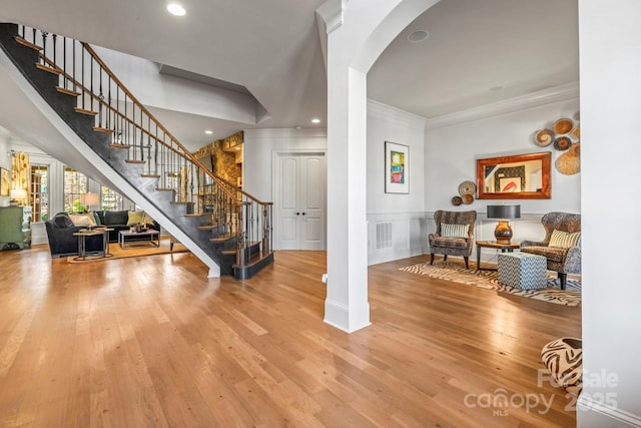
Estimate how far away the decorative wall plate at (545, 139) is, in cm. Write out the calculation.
Endpoints: (533, 138), (554, 138)
Real span ≈ 34.2 cm
Span in pixels = 554 - 533 = 21 px
Focal length ≈ 280 px
Depth = focal length × real span / span in pixels = 280 × 34.2 / 21 = 456.0 cm
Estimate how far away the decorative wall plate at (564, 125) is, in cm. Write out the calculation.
Endpoints: (552, 126), (573, 126)
Real span ≈ 33.1 cm
Span in pixels = 573 - 552 = 21 px
Depth = focal length × real span / span in pixels = 280 × 33.1 / 21 = 441.3 cm
